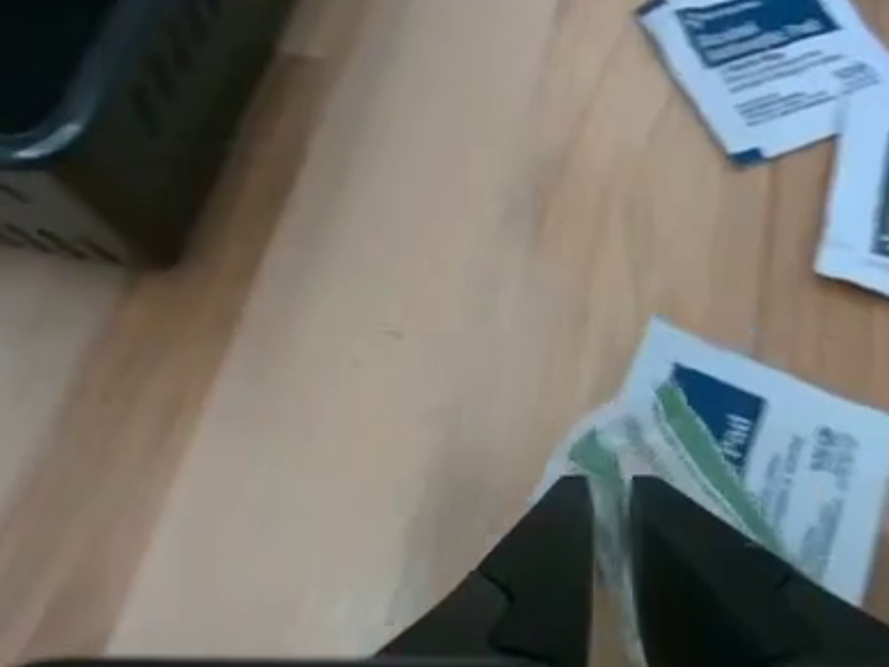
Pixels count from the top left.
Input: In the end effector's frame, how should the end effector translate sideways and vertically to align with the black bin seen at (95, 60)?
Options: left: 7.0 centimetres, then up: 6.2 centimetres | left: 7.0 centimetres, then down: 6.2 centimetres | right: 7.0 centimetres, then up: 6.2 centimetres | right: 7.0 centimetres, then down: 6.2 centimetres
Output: left: 7.0 centimetres, then up: 6.2 centimetres
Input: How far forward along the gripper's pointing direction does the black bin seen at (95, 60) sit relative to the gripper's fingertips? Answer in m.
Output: 0.009 metres
